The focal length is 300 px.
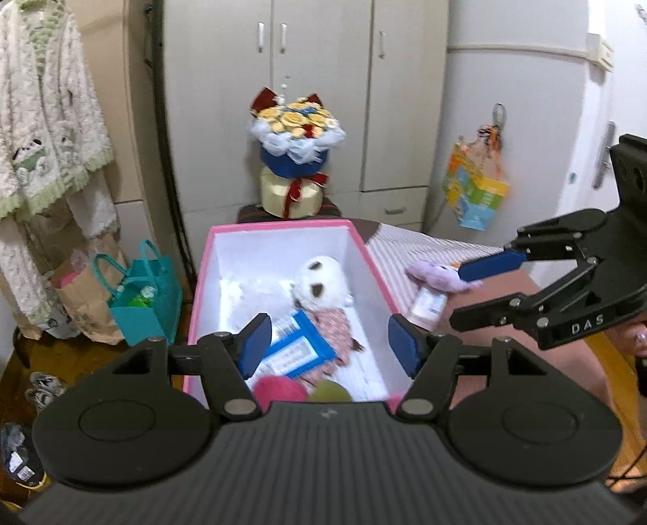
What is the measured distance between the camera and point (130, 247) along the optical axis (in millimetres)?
1128

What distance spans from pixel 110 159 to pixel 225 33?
57.1 cm

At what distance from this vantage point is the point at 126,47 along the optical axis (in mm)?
707

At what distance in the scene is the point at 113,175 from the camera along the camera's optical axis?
94.5 cm

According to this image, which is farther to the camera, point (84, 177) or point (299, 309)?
point (84, 177)

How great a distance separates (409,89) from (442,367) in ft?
3.945

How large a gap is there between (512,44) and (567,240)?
3.119 feet

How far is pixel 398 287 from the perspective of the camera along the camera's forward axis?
0.497m

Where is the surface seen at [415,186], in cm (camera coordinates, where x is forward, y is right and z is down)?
(130.7, 40.0, -28.2)

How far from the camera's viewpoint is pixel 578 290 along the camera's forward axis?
0.130m

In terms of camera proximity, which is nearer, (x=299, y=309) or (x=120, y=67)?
(x=299, y=309)

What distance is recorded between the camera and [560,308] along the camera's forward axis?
128 millimetres

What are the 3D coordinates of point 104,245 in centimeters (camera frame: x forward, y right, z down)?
(90.8, -82.9, -1.2)

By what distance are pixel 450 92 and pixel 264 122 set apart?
850 mm

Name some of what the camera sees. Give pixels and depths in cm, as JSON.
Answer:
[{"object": "wardrobe", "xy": [323, 81], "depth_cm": 93.3}, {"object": "pink box", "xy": [282, 226], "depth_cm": 43.6}, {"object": "pink ball", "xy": [279, 389], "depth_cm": 28.3}, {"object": "floral cloth doll", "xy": [333, 327], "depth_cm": 37.1}, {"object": "paper bag", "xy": [81, 299], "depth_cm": 76.7}, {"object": "green ball", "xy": [330, 391], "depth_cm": 30.4}]

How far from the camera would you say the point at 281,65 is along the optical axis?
861 millimetres

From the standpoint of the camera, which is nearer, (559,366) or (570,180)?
(559,366)

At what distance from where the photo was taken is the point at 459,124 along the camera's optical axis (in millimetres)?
1072
